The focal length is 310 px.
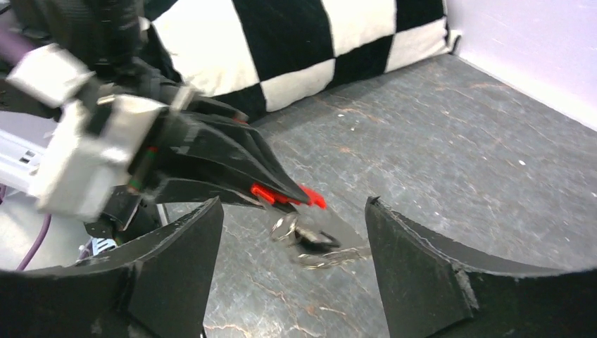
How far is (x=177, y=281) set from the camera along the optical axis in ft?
0.306

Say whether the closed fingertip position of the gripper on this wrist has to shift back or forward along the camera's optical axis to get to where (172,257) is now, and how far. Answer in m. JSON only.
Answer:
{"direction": "back", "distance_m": 0.059}

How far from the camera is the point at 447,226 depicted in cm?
44.6

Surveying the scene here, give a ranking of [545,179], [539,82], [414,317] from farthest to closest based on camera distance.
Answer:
[539,82]
[545,179]
[414,317]

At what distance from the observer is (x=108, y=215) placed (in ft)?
1.280

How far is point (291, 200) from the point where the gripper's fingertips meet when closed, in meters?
0.098

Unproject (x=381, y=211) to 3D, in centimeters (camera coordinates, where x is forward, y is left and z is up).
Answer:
(12.4, -3.5, -1.7)

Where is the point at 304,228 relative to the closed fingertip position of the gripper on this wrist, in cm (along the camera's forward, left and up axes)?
(7.9, -0.7, -2.7)

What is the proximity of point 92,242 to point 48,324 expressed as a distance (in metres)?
0.565

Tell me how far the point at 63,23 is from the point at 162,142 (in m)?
0.090

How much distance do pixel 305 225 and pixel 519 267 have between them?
6.65 inches

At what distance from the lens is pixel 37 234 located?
539 mm

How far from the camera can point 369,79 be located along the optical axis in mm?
685

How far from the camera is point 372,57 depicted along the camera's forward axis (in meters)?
0.623

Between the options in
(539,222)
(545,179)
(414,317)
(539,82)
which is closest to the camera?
(414,317)

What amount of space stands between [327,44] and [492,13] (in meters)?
0.359

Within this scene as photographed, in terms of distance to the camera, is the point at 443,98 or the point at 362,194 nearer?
the point at 362,194

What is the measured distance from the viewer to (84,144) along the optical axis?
128 millimetres

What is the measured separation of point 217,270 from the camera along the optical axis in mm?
452

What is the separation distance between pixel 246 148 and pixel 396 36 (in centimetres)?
50.4

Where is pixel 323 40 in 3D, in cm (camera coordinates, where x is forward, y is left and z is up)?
(53.5, -4.7, 22.8)

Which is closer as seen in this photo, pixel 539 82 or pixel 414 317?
pixel 414 317

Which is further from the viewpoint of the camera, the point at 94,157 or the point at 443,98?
the point at 443,98

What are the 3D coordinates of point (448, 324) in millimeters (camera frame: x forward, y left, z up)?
(70, -35, -36)

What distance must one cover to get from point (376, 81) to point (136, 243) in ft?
2.189

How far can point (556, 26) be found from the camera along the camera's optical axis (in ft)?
1.722

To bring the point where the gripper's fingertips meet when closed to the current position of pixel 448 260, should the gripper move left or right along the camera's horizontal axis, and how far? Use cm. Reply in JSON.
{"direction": "right", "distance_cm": 3.9}
